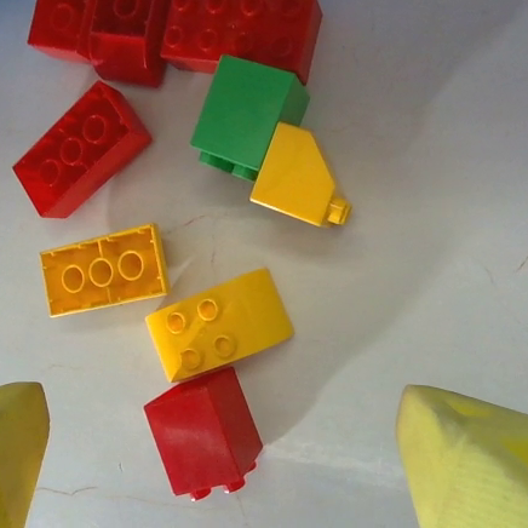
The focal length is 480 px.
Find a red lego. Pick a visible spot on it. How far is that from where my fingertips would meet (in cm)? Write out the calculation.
Where the fingertips would meet: at (223, 407), depth ~ 9.4 cm
Red lego: at (207, 437), depth ~ 18.6 cm
Ahead = object depth - fingertip depth = 18.6 - 9.4 = 9.2 cm
Right of the fingertips ~ -0.5 cm
Down from the fingertips ~ 4.5 cm
Distance = sqrt(ahead**2 + right**2 + down**2) = sqrt(9.2**2 + (-0.5)**2 + 4.5**2) = 10.3 cm
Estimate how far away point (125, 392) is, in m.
0.237
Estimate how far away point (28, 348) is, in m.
0.259
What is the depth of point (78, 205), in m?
0.241
